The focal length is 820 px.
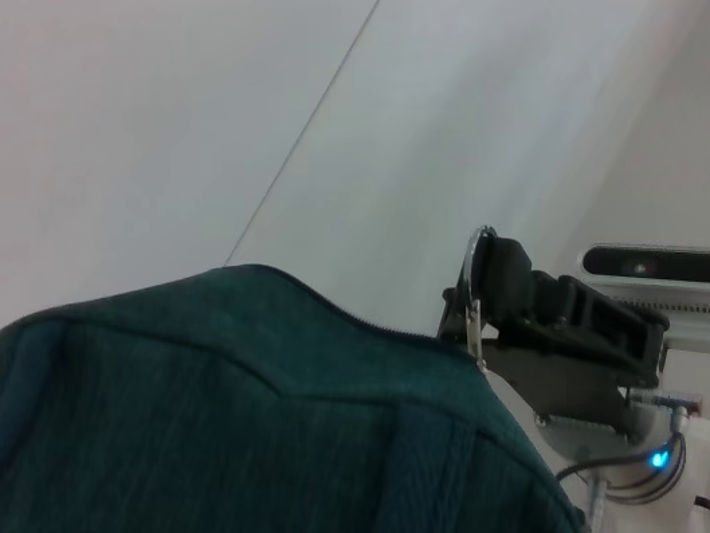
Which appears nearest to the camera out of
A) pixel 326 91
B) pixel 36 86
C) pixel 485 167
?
pixel 36 86

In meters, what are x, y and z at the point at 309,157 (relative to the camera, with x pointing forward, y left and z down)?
(0.742, 0.041, -0.099)

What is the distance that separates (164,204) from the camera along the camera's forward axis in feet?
2.007

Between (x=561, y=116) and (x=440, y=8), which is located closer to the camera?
(x=440, y=8)

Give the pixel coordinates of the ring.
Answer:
[469,258]

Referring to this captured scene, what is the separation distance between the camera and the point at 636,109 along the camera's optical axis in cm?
161.8

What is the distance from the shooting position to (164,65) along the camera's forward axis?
0.550 metres

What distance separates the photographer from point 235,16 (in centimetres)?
58.4

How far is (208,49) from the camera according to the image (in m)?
0.577

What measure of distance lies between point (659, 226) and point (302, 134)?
3.835 ft

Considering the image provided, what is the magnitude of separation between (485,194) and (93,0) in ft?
2.459

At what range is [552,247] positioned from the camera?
1591mm

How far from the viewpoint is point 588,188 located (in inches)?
63.18

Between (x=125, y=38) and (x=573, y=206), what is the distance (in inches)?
47.02

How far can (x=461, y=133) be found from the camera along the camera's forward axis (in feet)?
3.248

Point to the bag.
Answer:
(214, 437)

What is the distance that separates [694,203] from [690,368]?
1.096 ft

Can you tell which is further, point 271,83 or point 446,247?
point 446,247

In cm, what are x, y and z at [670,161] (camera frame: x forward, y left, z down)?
(168.8, -65.0, -21.6)
